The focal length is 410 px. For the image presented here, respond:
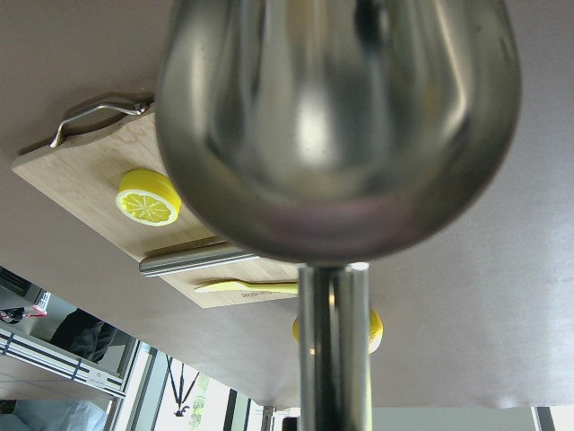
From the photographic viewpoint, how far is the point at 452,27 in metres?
0.123

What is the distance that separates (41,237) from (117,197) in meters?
0.223

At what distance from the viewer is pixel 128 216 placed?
1.355ft

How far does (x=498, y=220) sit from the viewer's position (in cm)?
41.8

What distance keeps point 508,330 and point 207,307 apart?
454 millimetres

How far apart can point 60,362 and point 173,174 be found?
1401 millimetres

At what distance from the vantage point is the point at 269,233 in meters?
0.122

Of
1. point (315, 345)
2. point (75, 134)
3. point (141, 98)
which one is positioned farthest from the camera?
point (75, 134)

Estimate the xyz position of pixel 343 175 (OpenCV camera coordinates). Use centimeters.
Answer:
(1.6, -1.1, 11.6)

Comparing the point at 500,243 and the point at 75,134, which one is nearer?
the point at 75,134

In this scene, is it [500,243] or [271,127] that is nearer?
[271,127]

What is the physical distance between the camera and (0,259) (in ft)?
1.961

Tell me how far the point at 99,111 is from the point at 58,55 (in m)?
0.054

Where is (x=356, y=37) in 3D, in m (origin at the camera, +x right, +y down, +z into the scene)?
(0.019, -0.050, 0.118)

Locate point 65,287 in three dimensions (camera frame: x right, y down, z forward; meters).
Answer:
(-0.352, 0.116, 0.656)

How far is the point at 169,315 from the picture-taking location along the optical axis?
70.8 centimetres

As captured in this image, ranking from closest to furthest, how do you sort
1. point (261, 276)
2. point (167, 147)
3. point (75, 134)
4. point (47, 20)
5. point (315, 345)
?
point (315, 345)
point (167, 147)
point (47, 20)
point (75, 134)
point (261, 276)

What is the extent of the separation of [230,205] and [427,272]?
0.436m

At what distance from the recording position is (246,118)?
0.120 m

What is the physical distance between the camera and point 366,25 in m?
0.119

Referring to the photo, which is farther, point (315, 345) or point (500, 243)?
point (500, 243)

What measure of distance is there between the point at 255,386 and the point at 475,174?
1.007 metres

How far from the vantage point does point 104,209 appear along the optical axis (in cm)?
44.2
